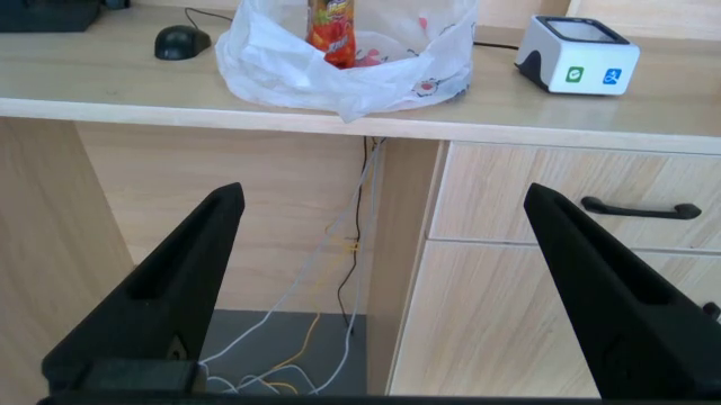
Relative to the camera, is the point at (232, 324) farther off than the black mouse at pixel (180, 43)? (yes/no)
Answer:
Yes.
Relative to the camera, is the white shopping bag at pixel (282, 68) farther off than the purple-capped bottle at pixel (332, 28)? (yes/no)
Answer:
No.
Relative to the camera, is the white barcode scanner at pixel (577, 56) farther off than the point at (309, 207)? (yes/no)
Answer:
No.
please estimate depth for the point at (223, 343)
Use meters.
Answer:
From where the picture was taken, the point at (223, 343) is about 1.205 m away.
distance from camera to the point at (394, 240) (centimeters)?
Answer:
From the lens, the point at (394, 240) is about 66.4 cm away.
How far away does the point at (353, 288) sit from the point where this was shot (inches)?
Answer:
The camera sees the point at (353, 288) at a depth of 48.3 in.
